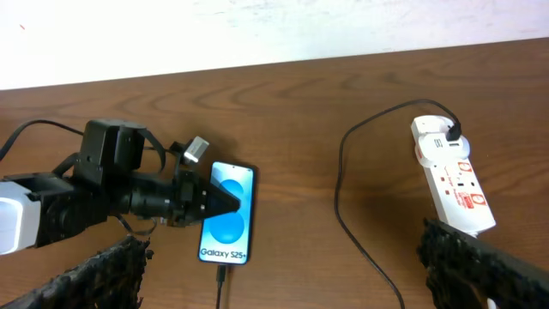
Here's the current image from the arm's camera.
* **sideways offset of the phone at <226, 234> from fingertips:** 7 cm to the left.
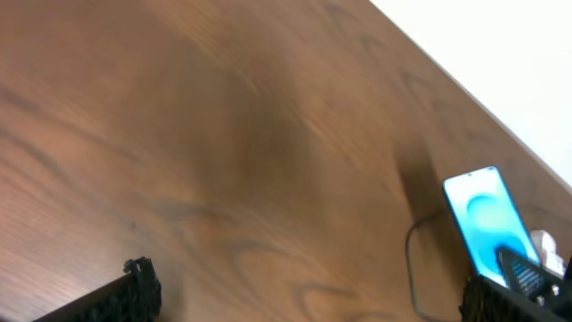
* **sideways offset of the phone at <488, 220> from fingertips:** 21 cm to the right.
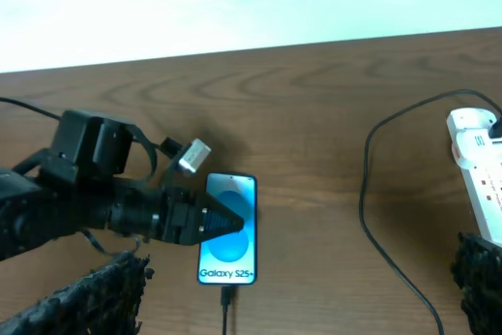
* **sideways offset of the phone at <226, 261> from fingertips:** 8 cm to the left.
